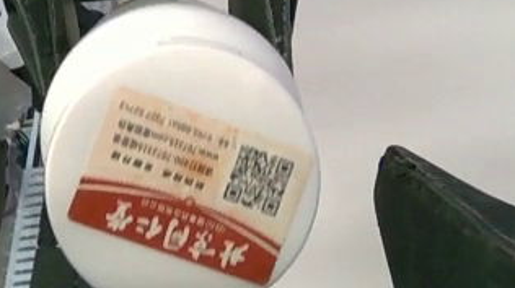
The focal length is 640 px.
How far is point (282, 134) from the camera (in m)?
0.089
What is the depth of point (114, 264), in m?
0.089
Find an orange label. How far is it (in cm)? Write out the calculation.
Position in the image: (181, 184)
Endpoints: (92, 151), (290, 221)
Apparent size = sqrt((290 - 92)**2 + (221 - 151)**2) = 210 px
Actual size ~ 2.9 cm
Depth = focal length * actual size / apparent size = 640 * 2.9 / 210 = 8.8 cm
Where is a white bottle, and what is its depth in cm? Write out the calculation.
Position in the image: (181, 152)
Endpoints: (50, 217), (299, 99)
Apparent size = sqrt((299 - 50)**2 + (217 - 99)**2) = 276 px
Actual size ~ 3.8 cm
Depth = focal length * actual size / apparent size = 640 * 3.8 / 276 = 8.8 cm
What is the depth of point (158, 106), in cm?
8.7
